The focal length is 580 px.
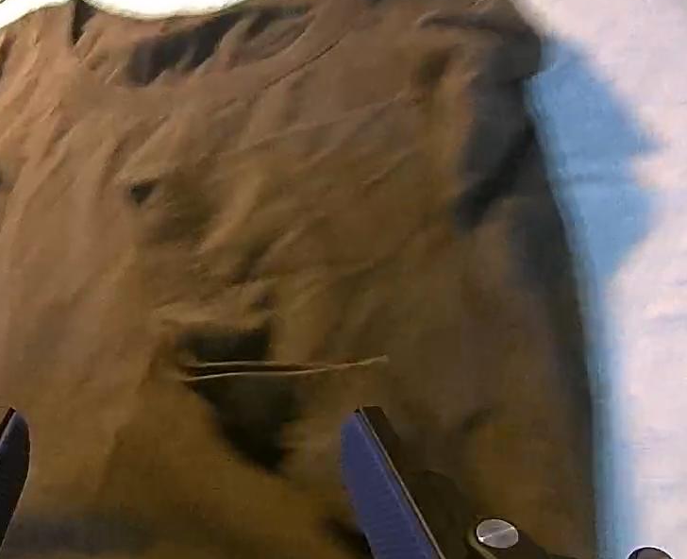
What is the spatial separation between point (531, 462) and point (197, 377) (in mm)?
101

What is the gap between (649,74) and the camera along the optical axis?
9.63 inches

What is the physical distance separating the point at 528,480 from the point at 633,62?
21.1cm

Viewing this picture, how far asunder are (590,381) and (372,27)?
188mm

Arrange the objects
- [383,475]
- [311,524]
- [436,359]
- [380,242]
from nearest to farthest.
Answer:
1. [383,475]
2. [311,524]
3. [436,359]
4. [380,242]

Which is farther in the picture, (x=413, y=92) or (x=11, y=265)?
(x=413, y=92)

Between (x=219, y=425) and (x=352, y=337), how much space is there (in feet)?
0.15

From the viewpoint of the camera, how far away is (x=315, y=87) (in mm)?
245

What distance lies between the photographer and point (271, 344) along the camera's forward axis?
0.18 metres

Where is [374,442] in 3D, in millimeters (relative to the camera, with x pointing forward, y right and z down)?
(102, 6, 29)

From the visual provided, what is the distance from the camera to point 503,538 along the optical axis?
3.13 inches

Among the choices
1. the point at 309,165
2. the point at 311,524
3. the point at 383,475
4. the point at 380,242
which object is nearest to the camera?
the point at 383,475

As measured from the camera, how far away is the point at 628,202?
0.20 meters

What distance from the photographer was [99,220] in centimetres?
20.9

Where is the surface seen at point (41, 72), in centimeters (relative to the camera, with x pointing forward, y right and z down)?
(27.0, -15.8, -11.4)

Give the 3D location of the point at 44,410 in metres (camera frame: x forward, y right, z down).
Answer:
(0.165, -0.093, 0.043)

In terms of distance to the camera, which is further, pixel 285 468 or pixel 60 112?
pixel 60 112

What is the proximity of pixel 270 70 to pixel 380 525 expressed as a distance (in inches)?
8.44

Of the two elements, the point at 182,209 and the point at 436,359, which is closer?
the point at 436,359

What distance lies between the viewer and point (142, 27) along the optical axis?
0.920 ft

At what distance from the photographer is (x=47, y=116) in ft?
0.82

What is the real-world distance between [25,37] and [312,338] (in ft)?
0.87

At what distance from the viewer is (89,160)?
22.9cm
